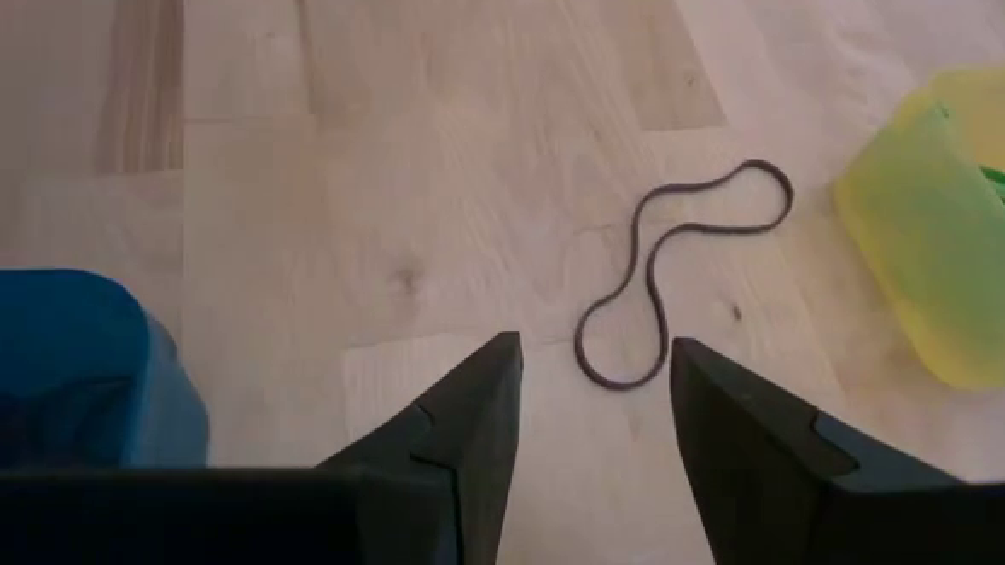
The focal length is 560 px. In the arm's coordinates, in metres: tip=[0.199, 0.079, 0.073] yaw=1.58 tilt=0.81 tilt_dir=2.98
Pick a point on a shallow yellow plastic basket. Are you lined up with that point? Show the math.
Shallow yellow plastic basket: at (999, 328)
Where the gripper would land, going straight down: (536, 423)
Offset right in the image ≈ 0.167 m
Offset up in the image ≈ 0.033 m
Image right, in the arm's axes = (cos(yaw), sin(yaw)) = (cos(1.58), sin(1.58)) = (-0.009, 1.000)
Image up, in the arm's axes = (-sin(yaw), cos(yaw)) = (-1.000, -0.009)
Move = offset right * image right + offset up * image up = 0.167 * (-0.009, 1.000) + 0.033 * (-1.000, -0.009) = (-0.035, 0.167) m
Target = tip + move = (0.199, 0.079) + (-0.035, 0.167) = (0.164, 0.246) m
Distance to move = sqrt((-0.035)^2 + 0.167^2) = 0.171 m
Lined up (within 0.02 m)? 0.171 >= 0.02, so no
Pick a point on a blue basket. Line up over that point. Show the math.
Blue basket: at (89, 350)
Where the gripper would land, going straight down: (536, 423)
Offset right in the image ≈ -0.124 m
Offset up in the image ≈ 0.010 m
Image right, in the arm's axes = (cos(yaw), sin(yaw)) = (cos(1.58), sin(1.58)) = (-0.009, 1.000)
Image up, in the arm's axes = (-sin(yaw), cos(yaw)) = (-1.000, -0.009)
Move = offset right * image right + offset up * image up = -0.124 * (-0.009, 1.000) + 0.010 * (-1.000, -0.009) = (-0.009, -0.124) m
Target = tip + move = (0.199, 0.079) + (-0.009, -0.124) = (0.190, -0.045) m
Distance to move = sqrt((-0.009)^2 + (-0.124)^2) = 0.124 m
Lined up already (within 0.02 m)? 0.124 >= 0.02, so no
